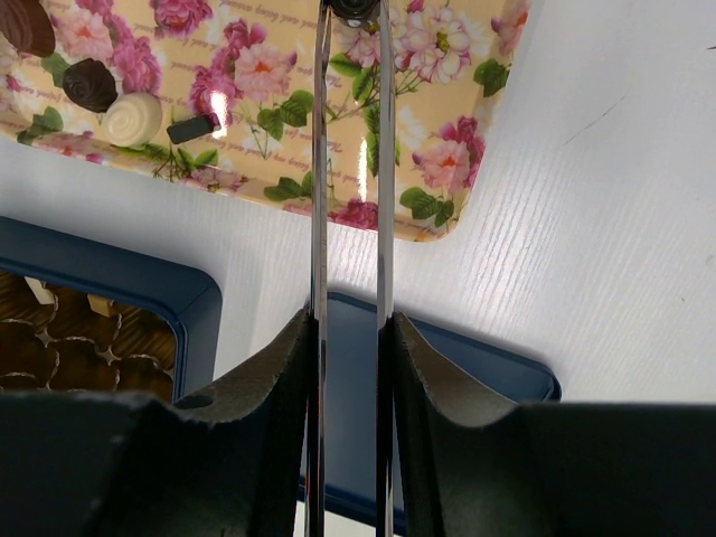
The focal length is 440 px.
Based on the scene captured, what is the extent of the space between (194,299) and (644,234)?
27.3 centimetres

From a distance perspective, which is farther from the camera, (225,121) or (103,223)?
(103,223)

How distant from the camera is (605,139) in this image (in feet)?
0.786

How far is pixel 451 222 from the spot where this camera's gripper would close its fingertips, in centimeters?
12.4

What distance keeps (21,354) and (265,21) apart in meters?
0.277

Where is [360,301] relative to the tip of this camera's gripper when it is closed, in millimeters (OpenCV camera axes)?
(3, 4, 141)

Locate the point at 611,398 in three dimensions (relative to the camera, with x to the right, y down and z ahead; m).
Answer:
(0.173, 0.090, 0.298)

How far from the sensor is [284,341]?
11.1 centimetres

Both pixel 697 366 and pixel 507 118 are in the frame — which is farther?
pixel 697 366

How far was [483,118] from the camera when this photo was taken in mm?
233

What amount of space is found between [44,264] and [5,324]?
0.073m

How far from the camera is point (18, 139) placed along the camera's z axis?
10.29 inches

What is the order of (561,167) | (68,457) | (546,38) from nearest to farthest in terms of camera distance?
(68,457)
(546,38)
(561,167)

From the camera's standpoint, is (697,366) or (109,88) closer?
(109,88)

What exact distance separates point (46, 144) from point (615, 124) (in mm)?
330

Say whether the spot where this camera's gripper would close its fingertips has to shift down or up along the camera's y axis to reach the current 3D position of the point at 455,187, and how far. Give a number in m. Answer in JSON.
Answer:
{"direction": "up", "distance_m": 0.064}

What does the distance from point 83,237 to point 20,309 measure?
0.060 meters

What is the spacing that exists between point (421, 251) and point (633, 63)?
0.150 meters

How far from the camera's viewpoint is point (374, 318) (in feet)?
0.967

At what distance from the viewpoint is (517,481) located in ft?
0.122

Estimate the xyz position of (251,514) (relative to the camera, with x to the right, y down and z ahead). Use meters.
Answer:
(-0.016, 0.036, 0.064)

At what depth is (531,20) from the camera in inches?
8.80

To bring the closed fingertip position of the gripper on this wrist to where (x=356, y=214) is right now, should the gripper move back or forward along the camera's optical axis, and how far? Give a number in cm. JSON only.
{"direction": "forward", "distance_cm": 11.2}

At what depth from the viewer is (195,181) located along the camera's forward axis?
0.855ft

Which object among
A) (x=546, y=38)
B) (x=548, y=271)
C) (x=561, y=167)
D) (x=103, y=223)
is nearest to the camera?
(x=546, y=38)

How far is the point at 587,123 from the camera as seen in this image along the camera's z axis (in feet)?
0.780

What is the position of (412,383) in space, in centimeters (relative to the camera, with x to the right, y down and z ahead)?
(1.0, 2.3, 8.7)
